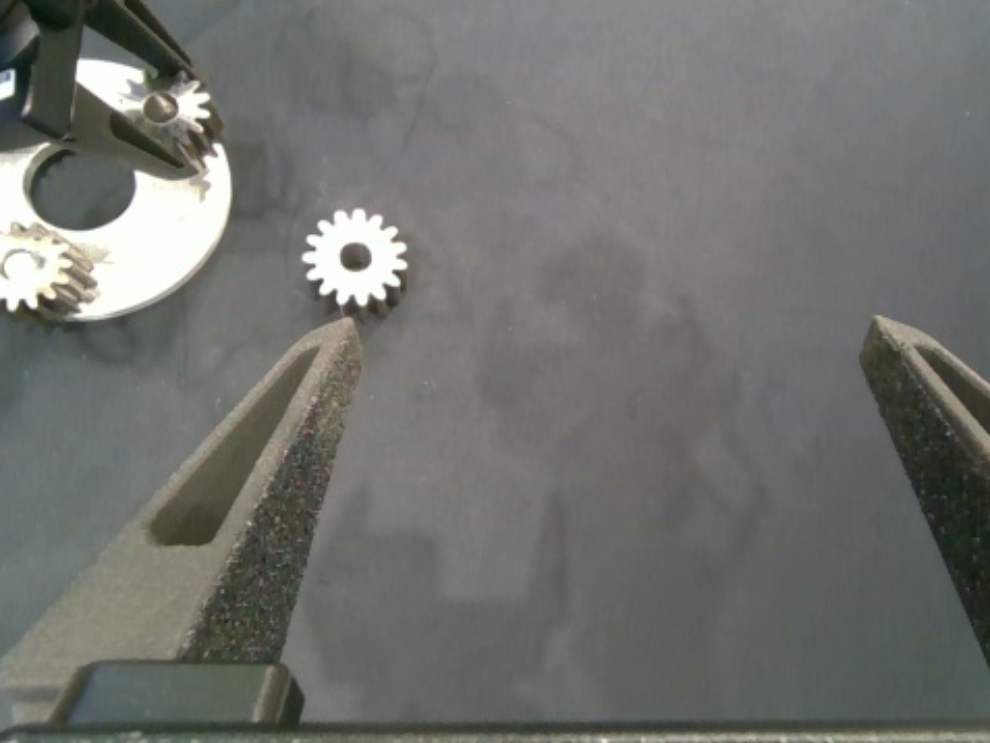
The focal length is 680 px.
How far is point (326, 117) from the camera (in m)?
0.375
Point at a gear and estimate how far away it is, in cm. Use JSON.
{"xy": [358, 262], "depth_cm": 35.1}
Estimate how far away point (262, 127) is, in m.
0.367
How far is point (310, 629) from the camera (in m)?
0.324
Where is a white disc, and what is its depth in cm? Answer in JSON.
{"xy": [150, 248], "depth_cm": 33.7}
